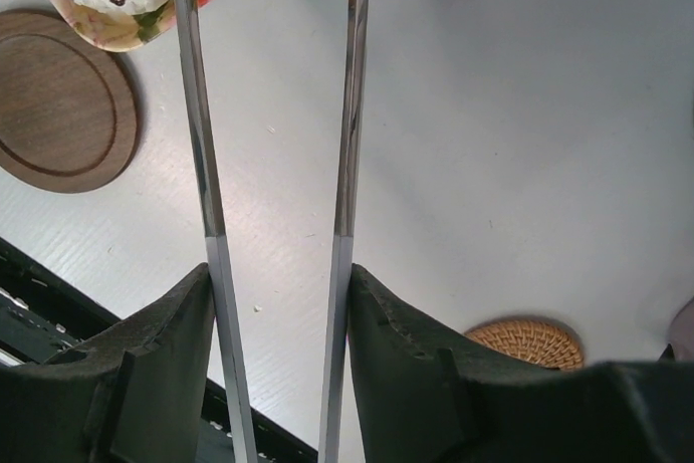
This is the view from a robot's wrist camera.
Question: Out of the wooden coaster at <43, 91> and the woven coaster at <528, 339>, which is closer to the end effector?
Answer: The wooden coaster

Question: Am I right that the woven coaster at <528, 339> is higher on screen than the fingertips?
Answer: No

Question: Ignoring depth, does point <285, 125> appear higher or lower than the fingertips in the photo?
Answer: Higher

